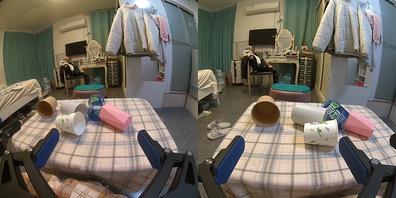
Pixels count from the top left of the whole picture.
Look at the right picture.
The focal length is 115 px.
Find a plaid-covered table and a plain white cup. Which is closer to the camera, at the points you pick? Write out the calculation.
Plaid-covered table: pixel (288, 159), depth ≈ 23.8 cm
Plain white cup: pixel (309, 114), depth ≈ 34.2 cm
Compare the depths: 23.8 < 34.2
Closer: plaid-covered table
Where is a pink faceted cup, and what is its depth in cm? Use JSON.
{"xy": [360, 124], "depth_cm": 29.6}
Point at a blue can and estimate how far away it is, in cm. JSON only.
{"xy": [336, 114], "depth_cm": 33.7}
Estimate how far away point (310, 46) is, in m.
2.476
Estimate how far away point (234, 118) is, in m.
1.304
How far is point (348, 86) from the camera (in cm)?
128.7
